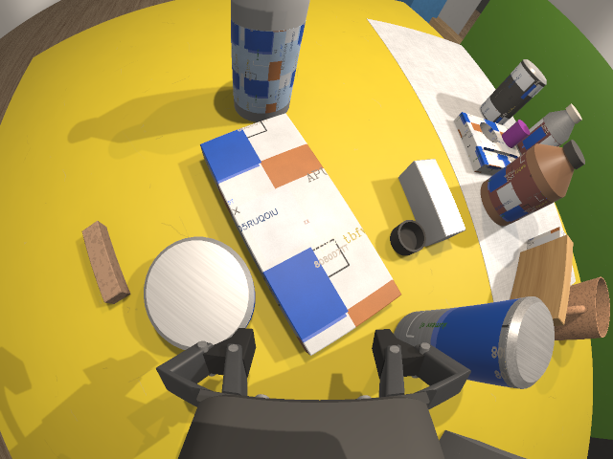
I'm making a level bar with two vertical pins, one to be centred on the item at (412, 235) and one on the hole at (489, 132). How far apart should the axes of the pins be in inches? 9.6 inches
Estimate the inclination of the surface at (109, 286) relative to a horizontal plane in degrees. 0 degrees
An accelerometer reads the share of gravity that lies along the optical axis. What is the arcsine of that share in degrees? 69 degrees
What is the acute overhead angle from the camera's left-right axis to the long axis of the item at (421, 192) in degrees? 74 degrees
